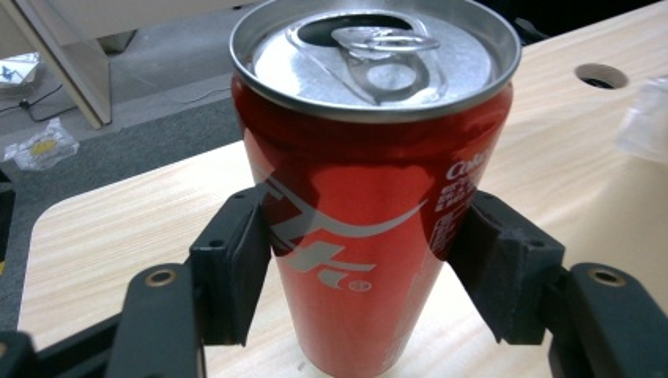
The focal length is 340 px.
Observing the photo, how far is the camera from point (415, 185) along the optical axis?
0.061m

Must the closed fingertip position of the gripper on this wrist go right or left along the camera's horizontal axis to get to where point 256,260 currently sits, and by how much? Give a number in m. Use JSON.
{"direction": "left", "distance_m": 0.029}

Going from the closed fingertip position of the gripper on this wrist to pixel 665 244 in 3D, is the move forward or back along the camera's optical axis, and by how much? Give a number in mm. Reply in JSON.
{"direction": "forward", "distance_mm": 38}

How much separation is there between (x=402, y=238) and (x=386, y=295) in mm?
23

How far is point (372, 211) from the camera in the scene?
6.4 centimetres

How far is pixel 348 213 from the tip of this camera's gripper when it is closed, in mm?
49

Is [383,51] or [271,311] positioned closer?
[383,51]

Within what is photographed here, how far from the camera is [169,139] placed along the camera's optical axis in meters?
1.312

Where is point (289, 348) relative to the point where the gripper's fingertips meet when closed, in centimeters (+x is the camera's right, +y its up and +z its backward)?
(-3.6, -8.6, -8.7)

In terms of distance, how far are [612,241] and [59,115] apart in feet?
6.064

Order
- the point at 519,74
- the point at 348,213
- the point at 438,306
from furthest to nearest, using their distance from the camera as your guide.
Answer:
1. the point at 519,74
2. the point at 438,306
3. the point at 348,213

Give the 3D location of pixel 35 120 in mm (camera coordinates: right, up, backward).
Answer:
(-1250, 289, -1420)

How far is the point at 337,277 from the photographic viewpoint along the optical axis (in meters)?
0.082

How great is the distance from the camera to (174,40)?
183.4cm

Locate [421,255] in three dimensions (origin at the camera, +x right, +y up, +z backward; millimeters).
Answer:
(20, -15, -79)

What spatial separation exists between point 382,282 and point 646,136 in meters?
0.150

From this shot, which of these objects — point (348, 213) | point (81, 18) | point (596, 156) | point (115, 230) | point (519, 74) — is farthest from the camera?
point (81, 18)

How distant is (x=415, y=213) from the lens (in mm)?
67

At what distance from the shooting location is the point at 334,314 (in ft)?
0.313

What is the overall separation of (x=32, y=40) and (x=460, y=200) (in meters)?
1.490

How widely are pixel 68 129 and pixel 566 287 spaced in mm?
1740

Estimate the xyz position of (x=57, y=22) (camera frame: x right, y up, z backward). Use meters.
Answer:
(-0.922, 0.556, -1.132)

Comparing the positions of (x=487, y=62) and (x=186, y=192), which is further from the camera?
(x=186, y=192)

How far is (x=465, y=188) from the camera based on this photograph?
2.72 inches

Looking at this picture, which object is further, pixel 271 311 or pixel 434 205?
pixel 271 311

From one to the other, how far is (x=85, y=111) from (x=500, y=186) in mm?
1539

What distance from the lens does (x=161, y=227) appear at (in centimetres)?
26.0
